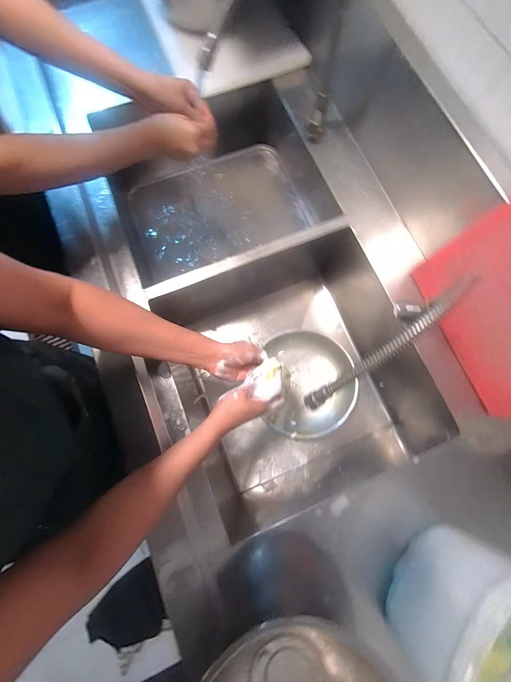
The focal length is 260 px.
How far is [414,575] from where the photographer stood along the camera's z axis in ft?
1.275

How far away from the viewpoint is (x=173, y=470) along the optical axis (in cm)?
34.9

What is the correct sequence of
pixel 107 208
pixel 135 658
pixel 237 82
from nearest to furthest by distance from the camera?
pixel 107 208, pixel 237 82, pixel 135 658

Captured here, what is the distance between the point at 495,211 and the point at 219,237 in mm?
543

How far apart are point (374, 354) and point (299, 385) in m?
0.446

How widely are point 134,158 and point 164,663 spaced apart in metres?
1.661

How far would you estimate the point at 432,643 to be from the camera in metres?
0.310

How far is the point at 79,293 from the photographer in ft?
1.037

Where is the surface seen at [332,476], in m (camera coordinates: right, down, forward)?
(0.185, 0.325, 0.627)

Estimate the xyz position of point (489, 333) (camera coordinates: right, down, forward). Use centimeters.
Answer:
(39.1, -1.2, 43.7)

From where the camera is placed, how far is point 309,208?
0.712m

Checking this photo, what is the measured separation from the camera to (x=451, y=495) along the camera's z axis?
0.458 m

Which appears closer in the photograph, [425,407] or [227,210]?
[425,407]

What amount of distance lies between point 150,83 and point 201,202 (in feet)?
0.898

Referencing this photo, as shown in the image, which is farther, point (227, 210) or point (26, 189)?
point (227, 210)

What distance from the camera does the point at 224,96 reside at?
63.6cm

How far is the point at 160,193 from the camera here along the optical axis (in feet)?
2.320

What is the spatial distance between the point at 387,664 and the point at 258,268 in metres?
0.734

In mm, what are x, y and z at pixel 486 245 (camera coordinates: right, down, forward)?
(350, -146, 397)

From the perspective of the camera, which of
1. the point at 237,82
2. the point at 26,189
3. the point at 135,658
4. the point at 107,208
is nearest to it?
the point at 26,189

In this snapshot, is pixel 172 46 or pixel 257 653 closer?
pixel 257 653

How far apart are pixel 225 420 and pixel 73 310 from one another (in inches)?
9.89

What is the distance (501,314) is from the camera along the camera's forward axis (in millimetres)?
416
